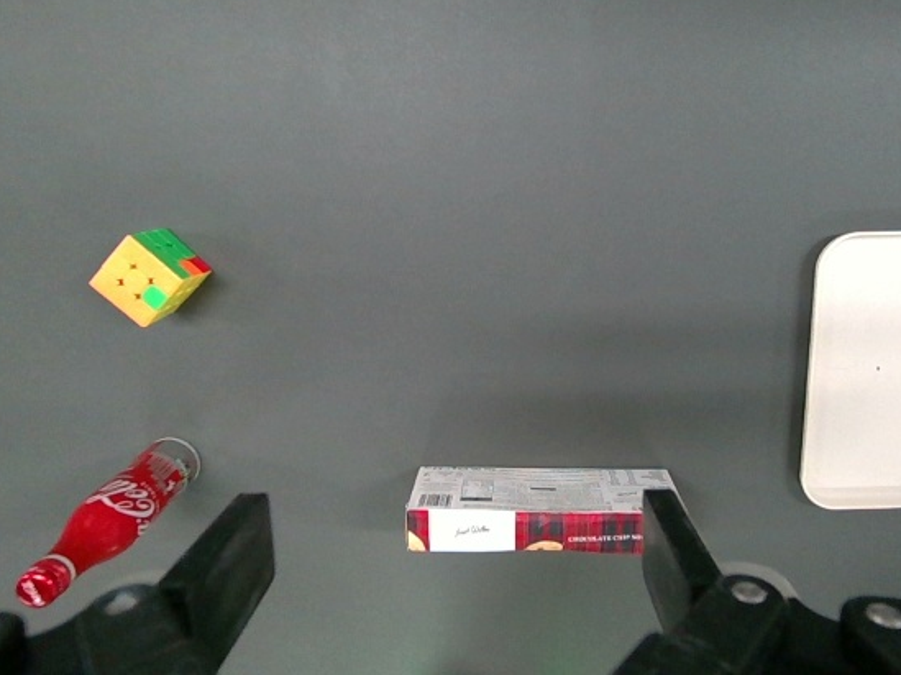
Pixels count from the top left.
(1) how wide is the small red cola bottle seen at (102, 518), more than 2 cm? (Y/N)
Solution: Y
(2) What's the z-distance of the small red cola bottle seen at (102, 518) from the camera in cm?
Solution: 48.1 cm
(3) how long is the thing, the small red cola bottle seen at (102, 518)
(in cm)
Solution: 18.5 cm
